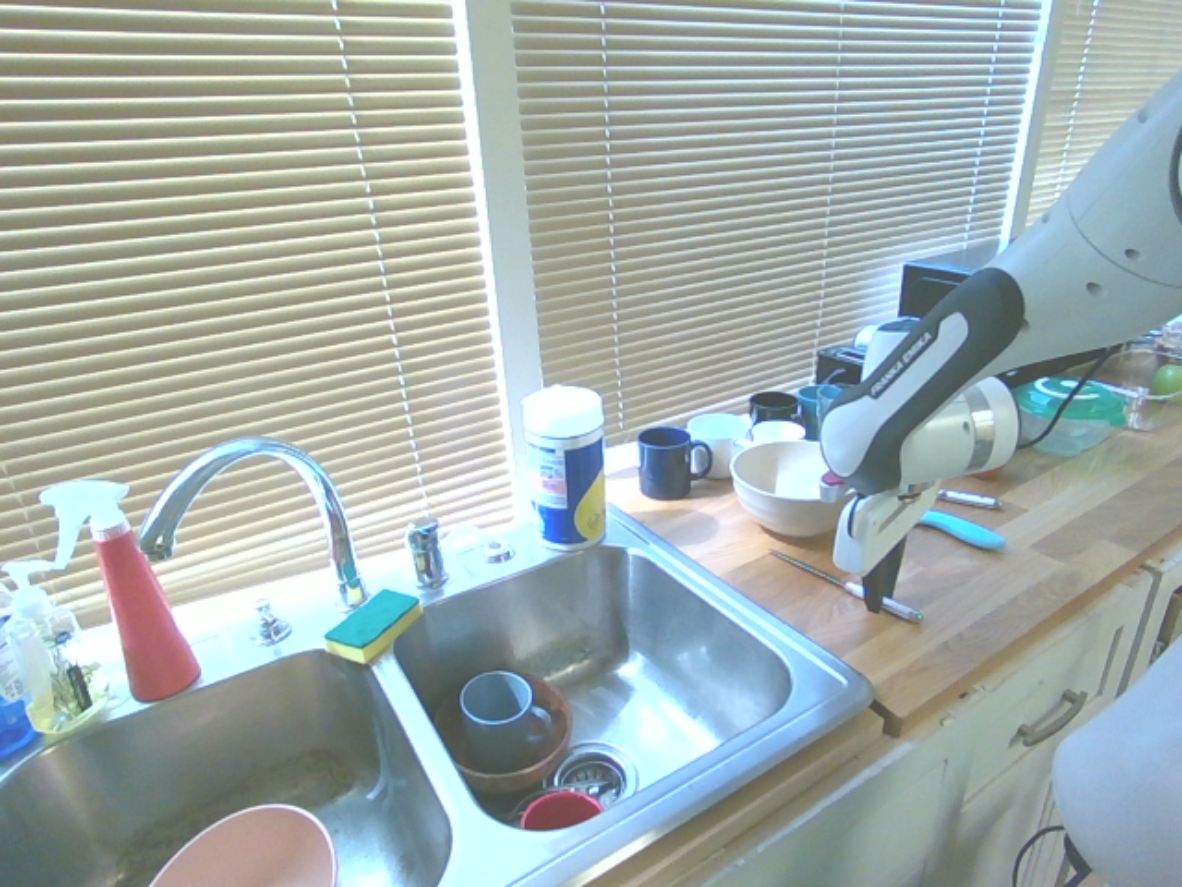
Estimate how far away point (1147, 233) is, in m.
0.429
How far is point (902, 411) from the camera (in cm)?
59.1
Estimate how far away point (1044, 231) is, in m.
0.491
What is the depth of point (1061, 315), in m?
0.485
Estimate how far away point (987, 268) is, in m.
0.523
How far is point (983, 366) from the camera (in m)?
0.529
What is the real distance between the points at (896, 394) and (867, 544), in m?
0.221
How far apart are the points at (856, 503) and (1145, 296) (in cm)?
34.7
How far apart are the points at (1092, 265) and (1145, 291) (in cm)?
3.4
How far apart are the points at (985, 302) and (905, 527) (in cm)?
38.7
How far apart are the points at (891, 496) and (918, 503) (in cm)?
8.8
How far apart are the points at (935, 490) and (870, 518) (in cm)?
17.8
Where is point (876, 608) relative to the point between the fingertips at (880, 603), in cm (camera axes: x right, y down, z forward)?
-1.7, 0.0, -3.2
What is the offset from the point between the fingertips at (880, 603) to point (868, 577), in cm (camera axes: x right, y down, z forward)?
-3.2, -4.0, -5.0
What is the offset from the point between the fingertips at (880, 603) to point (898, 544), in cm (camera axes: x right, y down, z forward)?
1.3, -7.5, -2.2
